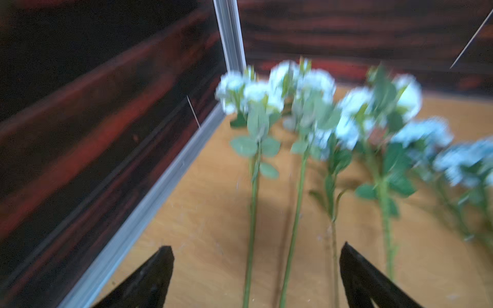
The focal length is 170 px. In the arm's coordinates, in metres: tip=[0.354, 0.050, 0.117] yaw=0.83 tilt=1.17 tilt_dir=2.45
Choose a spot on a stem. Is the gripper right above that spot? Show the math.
Stem: pixel (305, 154)
Where the gripper would land: (265, 281)
Gap right in the image ≈ 0.070 m
Gap up in the image ≈ 0.146 m
Image right, in the arm's axes = (cos(yaw), sin(yaw)) = (cos(0.83), sin(0.83)) = (0.675, 0.738)
Image up, in the arm's axes = (-sin(yaw), cos(yaw)) = (-0.738, 0.675)
Move = gap right × image right + gap up × image up = 0.070 × (0.675, 0.738) + 0.146 × (-0.738, 0.675) = (-0.060, 0.150) m
Goal = tip + move = (0.354, 0.050) + (-0.060, 0.150) = (0.294, 0.200) m
Distance to move = √((-0.060)² + 0.150²) = 0.162 m
Lined up (within 0.02 m)? 0.162 ≥ 0.02, so no
